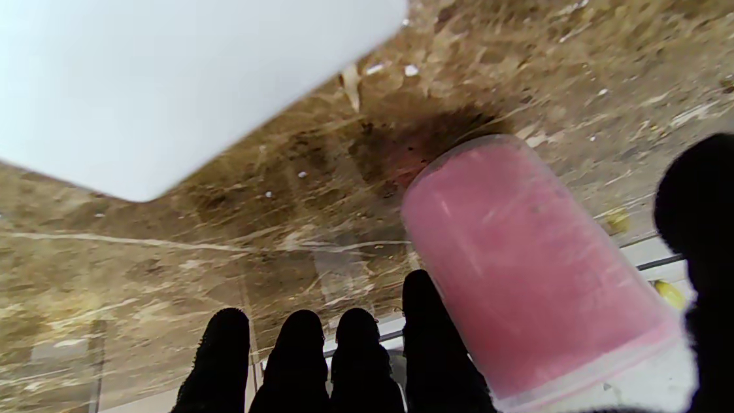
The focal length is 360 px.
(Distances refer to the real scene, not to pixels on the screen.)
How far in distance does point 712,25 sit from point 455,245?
0.12m

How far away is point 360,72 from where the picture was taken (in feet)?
0.31

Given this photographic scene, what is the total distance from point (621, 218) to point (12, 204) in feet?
1.34

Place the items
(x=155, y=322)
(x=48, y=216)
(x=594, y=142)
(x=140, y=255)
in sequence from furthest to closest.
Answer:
(x=155, y=322)
(x=594, y=142)
(x=140, y=255)
(x=48, y=216)

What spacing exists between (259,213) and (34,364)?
21.7 cm

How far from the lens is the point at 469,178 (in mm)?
115

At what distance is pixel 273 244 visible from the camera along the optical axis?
16.8 cm

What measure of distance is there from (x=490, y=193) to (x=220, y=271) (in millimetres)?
136

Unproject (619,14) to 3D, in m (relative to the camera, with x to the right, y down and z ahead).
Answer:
(0.073, -0.055, 0.101)

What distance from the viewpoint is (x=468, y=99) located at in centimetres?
11.5

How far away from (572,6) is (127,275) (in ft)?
0.62

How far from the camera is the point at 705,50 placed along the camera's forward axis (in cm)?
12.9

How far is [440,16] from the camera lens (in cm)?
8.5

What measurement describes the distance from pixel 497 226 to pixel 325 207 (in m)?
0.07

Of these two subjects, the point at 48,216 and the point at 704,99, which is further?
the point at 704,99

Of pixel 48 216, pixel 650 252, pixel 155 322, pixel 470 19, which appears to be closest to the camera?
pixel 470 19

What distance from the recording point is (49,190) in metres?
0.10

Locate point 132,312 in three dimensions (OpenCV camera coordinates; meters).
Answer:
(-0.128, 0.058, 0.196)

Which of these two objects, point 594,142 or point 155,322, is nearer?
point 594,142

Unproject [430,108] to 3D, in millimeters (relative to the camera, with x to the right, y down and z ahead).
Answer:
(20, -31, 114)

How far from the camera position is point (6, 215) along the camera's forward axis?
0.344 feet

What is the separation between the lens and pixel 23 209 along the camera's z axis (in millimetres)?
105
